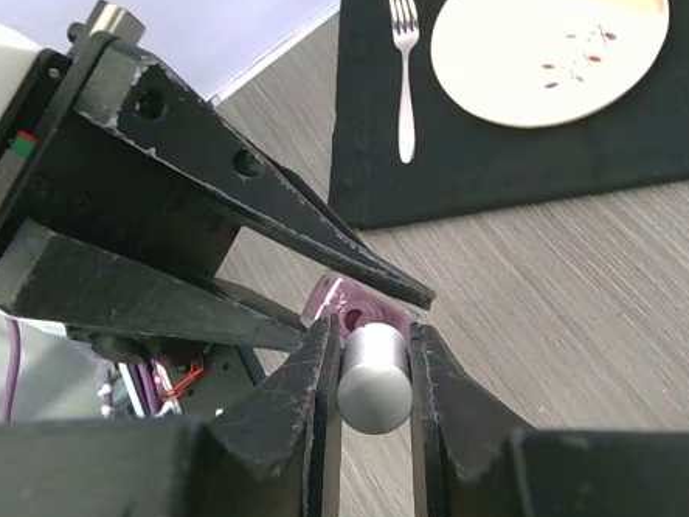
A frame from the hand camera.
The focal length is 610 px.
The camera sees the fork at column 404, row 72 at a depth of 59 cm.
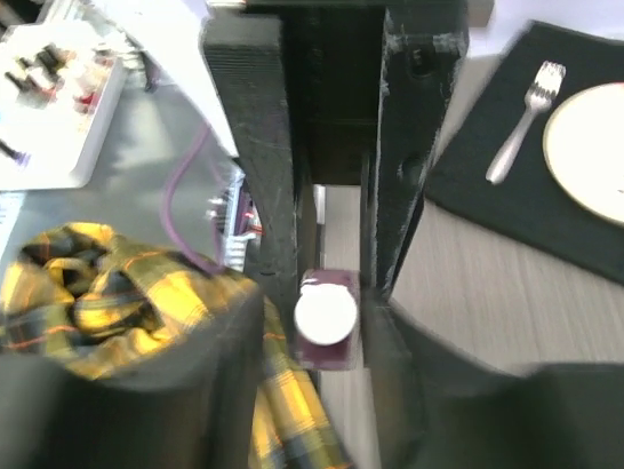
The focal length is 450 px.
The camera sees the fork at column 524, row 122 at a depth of 57 cm.
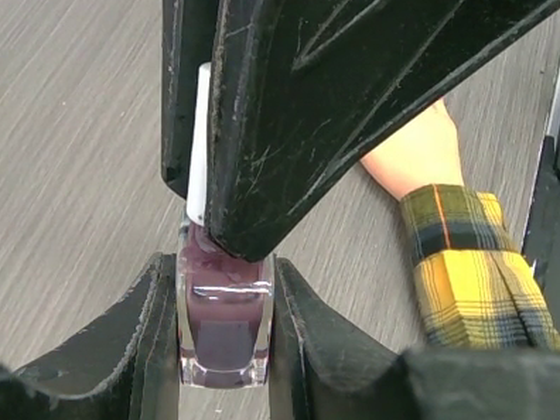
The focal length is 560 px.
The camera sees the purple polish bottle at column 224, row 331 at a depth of 11 cm.
